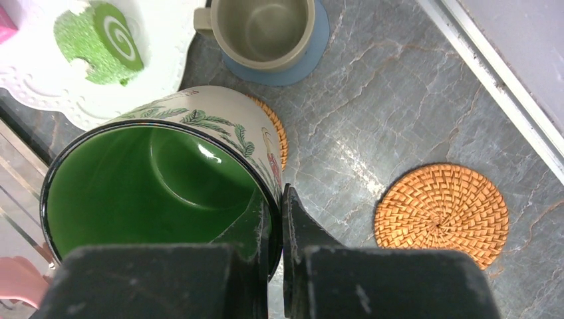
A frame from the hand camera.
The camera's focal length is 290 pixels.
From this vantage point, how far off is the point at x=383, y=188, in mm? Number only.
247
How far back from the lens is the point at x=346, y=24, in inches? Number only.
9.0
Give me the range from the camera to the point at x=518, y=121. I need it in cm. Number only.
22.7
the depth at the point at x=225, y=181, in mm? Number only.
178
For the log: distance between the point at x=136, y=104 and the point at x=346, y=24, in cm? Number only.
18.8
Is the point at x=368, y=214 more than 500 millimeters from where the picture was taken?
no
